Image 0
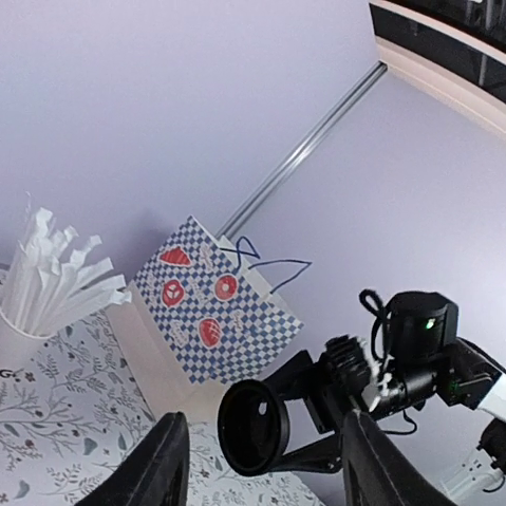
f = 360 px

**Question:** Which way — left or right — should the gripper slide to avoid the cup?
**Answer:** Right.

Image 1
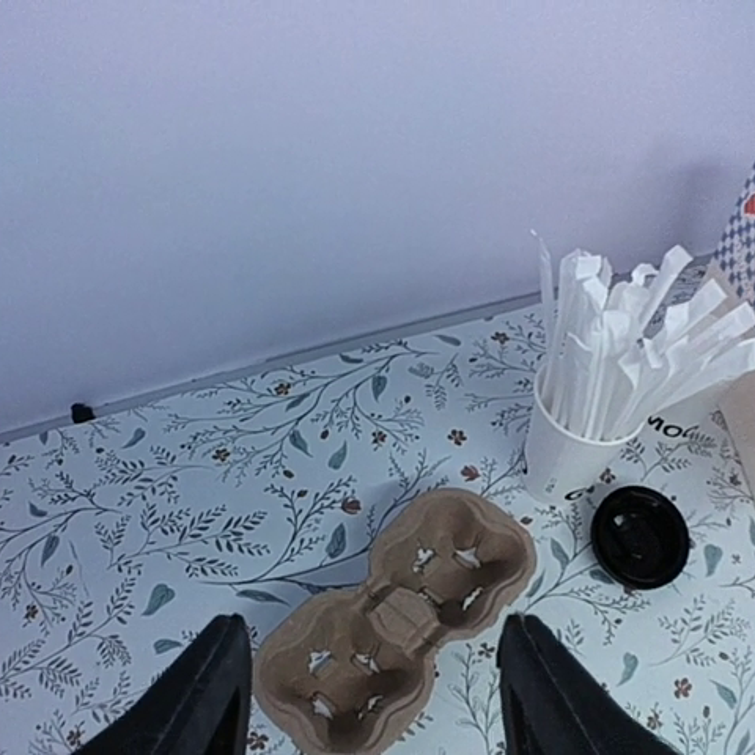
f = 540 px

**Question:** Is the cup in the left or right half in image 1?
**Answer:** Right.

